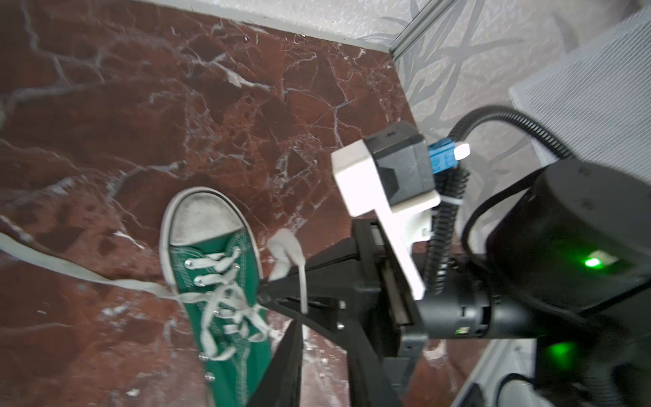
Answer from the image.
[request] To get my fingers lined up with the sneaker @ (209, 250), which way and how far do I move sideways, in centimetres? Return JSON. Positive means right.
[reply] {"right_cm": -11.6}
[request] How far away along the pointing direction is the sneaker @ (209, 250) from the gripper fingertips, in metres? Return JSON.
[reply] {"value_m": 0.130}
